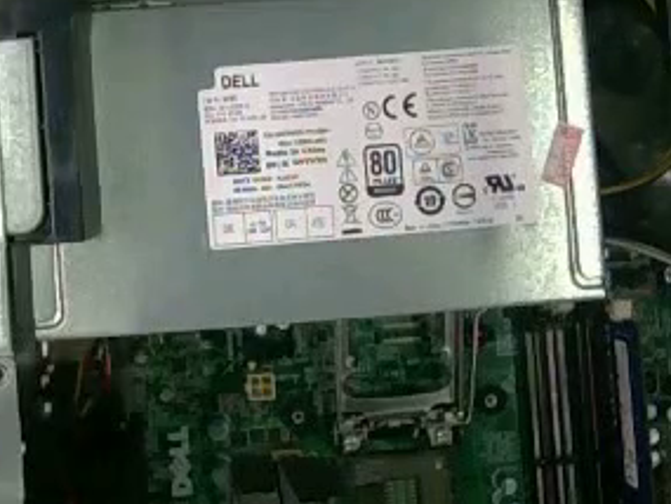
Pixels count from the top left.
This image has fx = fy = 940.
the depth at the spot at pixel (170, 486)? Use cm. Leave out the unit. 36.2
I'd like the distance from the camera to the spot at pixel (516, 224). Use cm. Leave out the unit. 22.8
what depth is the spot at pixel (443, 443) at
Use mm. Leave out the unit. 375
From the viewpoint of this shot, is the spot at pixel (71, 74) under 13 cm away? no
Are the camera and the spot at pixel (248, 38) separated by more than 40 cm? no
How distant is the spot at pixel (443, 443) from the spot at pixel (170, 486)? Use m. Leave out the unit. 0.105
